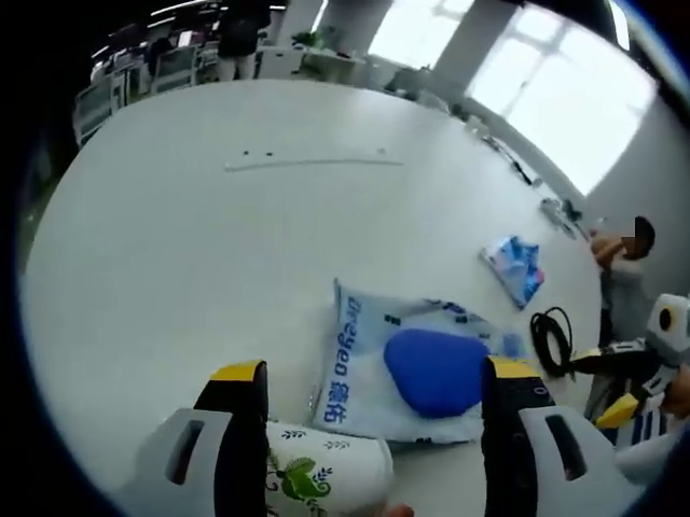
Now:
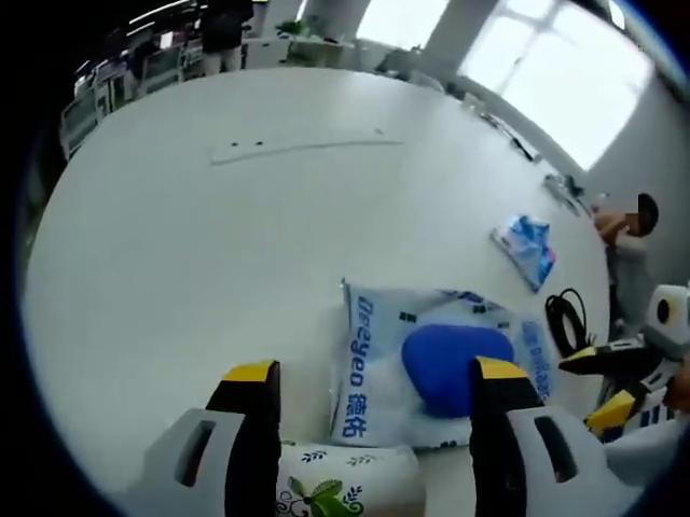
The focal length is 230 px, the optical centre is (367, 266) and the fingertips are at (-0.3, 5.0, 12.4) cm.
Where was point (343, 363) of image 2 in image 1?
[329, 354]
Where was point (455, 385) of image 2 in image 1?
[434, 386]
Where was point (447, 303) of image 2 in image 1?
[431, 311]
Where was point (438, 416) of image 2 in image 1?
[415, 413]
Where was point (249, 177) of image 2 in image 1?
[257, 185]
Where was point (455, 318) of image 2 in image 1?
[437, 325]
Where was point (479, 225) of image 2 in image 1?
[470, 244]
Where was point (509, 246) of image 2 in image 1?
[496, 264]
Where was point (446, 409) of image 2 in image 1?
[424, 408]
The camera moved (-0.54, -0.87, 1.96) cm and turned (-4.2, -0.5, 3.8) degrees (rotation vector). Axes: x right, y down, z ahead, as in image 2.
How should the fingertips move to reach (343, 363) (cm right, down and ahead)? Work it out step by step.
Same point in image 1: (329, 354)
Lens distortion: small
Without the rotation = (329, 354) rotated by (4.2, 0.5, -3.8) degrees = (337, 337)
Disparity in y = 337 - 363 = -26 px
Pixels from centre = 337 - 266 = 71 px
Depth = (focal length * move down - pixels from centre * move ahead) / disparity = (230 * (-0.87) - 71 * 1.96) / (-26) = (-200.1 - 139.16) / (-26) = -339.26 / (-26) = 13.0 cm
Right of the camera: about -1.5 cm
Down from the camera: about 5.9 cm
Offset = (right, down, depth) - fingertips = (-1.5, 5.9, 13.0) - (-0.3, 5.0, 12.4) = (-1.2, 0.9, 0.6) cm
Would the fingertips close on that exact spot? maybe
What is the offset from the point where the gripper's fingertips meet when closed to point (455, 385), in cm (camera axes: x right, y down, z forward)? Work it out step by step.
Same point in image 1: (434, 386)
Lens distortion: too large to triangulate
Depth by eye: about 14.1 cm
Right of the camera: about 6.4 cm
Down from the camera: about 8.6 cm
Offset = (right, down, depth) - fingertips = (6.4, 8.6, 14.1) - (-0.3, 5.0, 12.4) = (6.7, 3.6, 1.7) cm
Would the fingertips close on that exact spot? no
